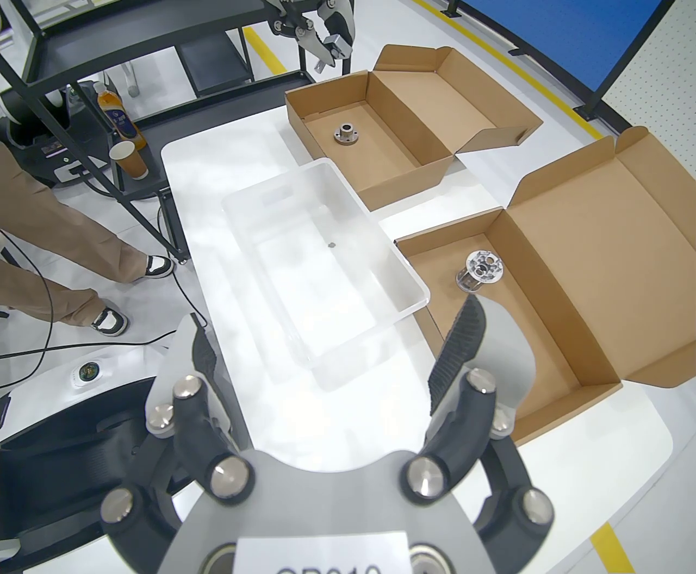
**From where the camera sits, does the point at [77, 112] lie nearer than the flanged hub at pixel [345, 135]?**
No

